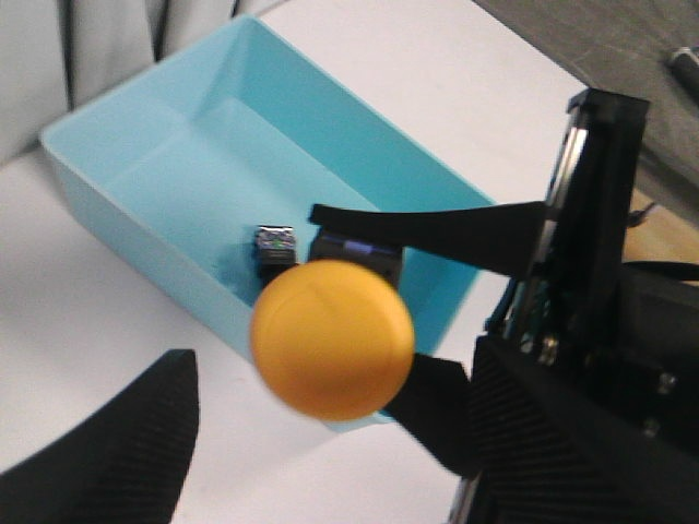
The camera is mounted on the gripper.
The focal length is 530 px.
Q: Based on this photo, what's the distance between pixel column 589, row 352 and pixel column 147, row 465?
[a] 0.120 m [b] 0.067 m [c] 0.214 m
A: [a] 0.120 m
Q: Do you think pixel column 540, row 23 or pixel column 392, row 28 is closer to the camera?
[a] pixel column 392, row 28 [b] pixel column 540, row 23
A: [a] pixel column 392, row 28
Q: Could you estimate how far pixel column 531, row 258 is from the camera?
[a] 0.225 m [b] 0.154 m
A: [b] 0.154 m
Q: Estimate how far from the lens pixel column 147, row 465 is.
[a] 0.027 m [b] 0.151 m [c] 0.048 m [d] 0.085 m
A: [d] 0.085 m
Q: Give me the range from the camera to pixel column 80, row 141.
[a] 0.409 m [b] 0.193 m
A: [a] 0.409 m
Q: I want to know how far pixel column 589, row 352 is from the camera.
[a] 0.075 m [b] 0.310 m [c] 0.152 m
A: [c] 0.152 m
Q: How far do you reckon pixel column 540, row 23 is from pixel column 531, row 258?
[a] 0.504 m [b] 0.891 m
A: [b] 0.891 m
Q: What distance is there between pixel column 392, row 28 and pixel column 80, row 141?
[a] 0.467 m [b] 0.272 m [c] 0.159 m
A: [a] 0.467 m
